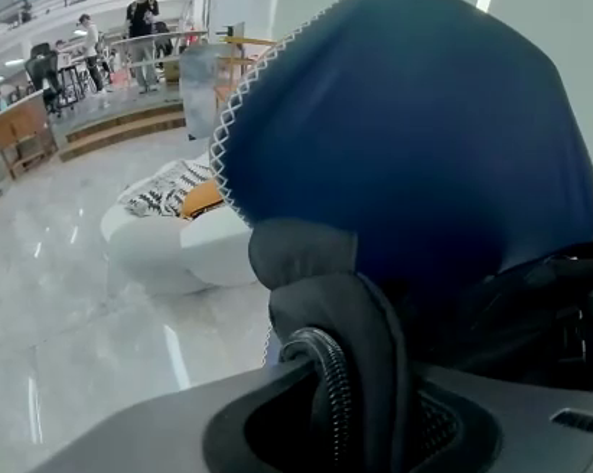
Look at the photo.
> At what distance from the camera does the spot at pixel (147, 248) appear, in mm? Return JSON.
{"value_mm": 533}
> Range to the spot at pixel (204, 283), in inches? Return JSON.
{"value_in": 27.5}
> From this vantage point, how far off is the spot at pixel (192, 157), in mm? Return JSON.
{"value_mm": 1633}
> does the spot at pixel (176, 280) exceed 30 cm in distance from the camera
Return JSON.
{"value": true}
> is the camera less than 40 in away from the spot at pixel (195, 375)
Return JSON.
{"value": true}
